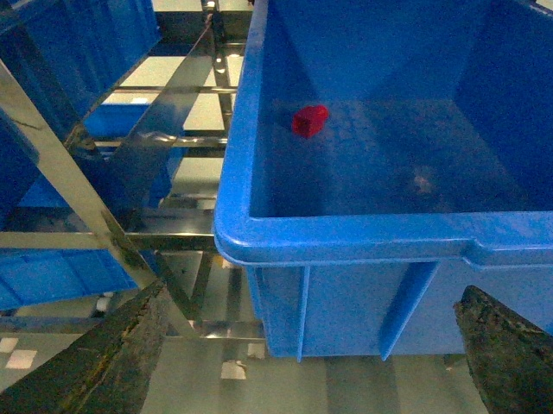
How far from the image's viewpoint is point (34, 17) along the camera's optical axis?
43.3 cm

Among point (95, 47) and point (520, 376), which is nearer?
point (520, 376)

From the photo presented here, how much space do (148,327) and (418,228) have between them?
0.406 feet

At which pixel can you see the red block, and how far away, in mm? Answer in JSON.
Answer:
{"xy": [308, 120], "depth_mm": 518}

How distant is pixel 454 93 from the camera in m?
0.598

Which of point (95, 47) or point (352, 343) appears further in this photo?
point (95, 47)

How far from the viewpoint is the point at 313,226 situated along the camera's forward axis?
0.162 meters

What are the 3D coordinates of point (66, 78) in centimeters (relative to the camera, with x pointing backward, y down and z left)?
(-52.1, -21.1, 33.1)

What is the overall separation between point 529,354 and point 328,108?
1.839ft

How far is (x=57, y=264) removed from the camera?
2.315 feet

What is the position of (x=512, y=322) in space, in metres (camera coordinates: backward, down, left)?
(-0.081, 0.025, -0.054)

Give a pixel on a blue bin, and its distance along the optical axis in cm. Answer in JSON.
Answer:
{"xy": [346, 232], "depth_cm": 15.9}

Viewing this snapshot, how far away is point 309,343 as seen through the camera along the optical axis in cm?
26.7

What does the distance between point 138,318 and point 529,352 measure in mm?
86

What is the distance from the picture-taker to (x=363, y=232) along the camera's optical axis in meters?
0.159

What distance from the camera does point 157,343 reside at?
3.57 inches

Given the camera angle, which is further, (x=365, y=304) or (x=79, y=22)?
(x=79, y=22)

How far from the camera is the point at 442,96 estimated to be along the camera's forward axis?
602 millimetres
